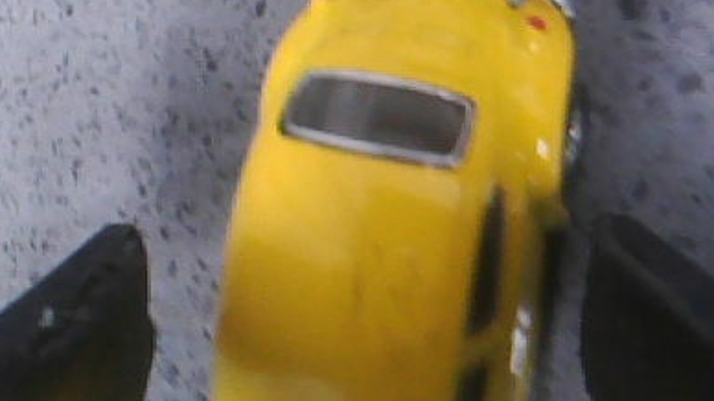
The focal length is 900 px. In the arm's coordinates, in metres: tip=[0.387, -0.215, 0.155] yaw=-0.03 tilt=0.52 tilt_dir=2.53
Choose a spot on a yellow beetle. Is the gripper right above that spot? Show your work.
Yellow beetle: at (420, 131)
Going straight down, the gripper lands at: (355, 329)
Offset right in the picture ≈ 0.007 m
Offset up in the picture ≈ 0.026 m
Picture right, in the arm's axes = (cos(yaw), sin(yaw)) = (cos(-0.03), sin(-0.03)) = (1.000, -0.030)
Picture up, in the arm's axes = (-sin(yaw), cos(yaw)) = (0.030, 1.000)
Move = offset right × picture right + offset up × picture up = 0.007 × (1.000, -0.030) + 0.026 × (0.030, 1.000) = (0.008, 0.026) m
Target = tip + move = (0.387, -0.215) + (0.008, 0.026) = (0.395, -0.189) m
Distance to move = √(0.008² + 0.026²) = 0.027 m
Lined up (within 0.02 m)? 0.027 ≥ 0.02, so no
